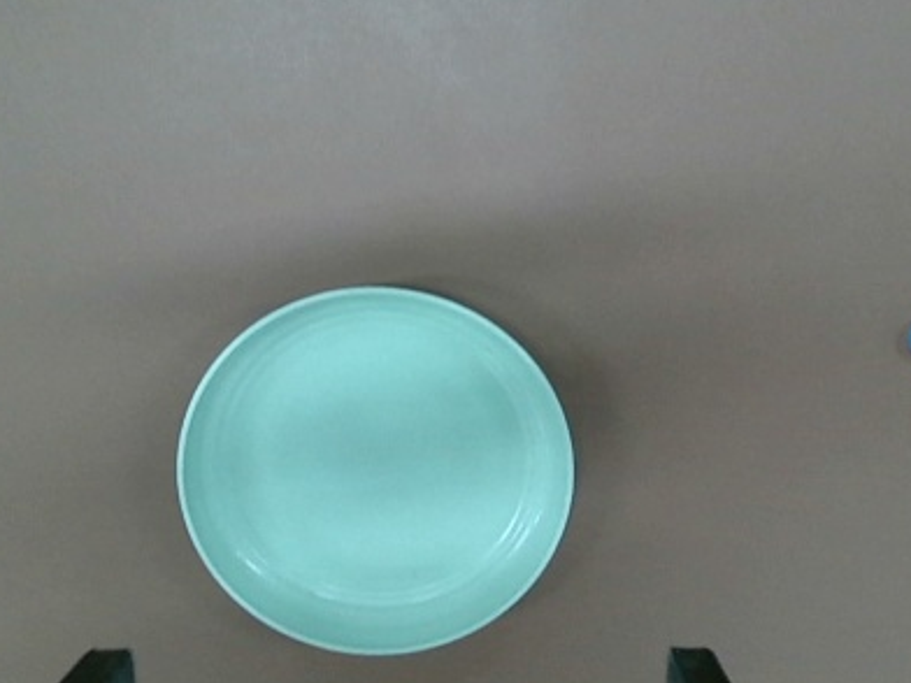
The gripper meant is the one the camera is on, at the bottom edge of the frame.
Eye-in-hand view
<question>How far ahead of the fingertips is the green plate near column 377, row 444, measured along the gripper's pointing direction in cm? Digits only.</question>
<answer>30.7</answer>
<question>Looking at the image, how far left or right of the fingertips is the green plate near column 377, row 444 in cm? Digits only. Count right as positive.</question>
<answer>-3.4</answer>
